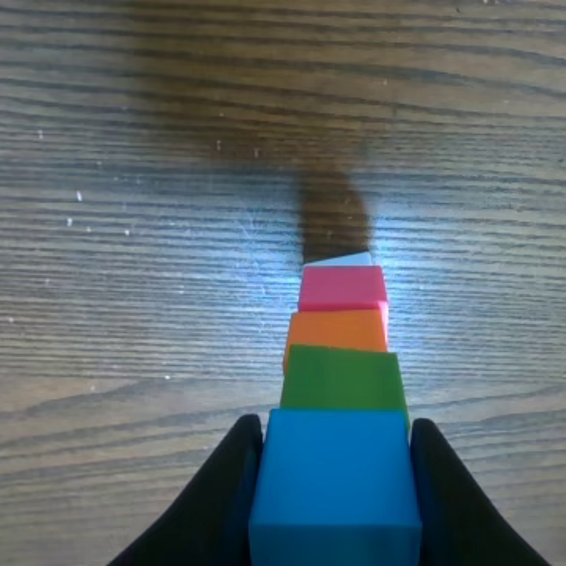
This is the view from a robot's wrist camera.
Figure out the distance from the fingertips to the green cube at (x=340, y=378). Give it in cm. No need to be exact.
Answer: 2 centimetres.
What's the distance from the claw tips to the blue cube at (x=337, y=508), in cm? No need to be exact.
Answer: 2 centimetres.
